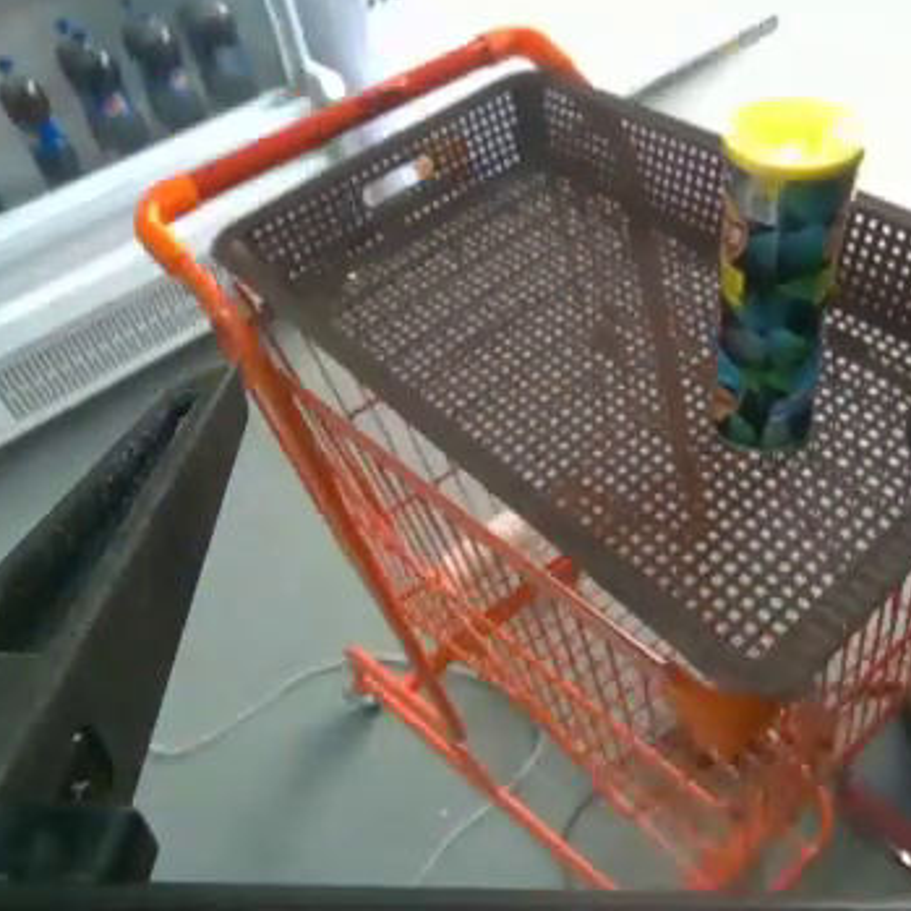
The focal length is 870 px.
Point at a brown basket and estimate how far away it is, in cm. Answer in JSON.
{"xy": [489, 259], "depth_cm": 69.4}
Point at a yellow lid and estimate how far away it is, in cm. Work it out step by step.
Location: (789, 142)
Edge pixels: (724, 139), (854, 139)
Size in pixels = 854 − 724 = 130 px
Physical size ≈ 6.0 cm
Depth = focal length × physical size / size in pixels = 870 × 6.0 / 130 = 40.2 cm
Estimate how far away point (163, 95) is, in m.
1.40
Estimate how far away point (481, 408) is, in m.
0.60
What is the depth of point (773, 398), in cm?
50.7
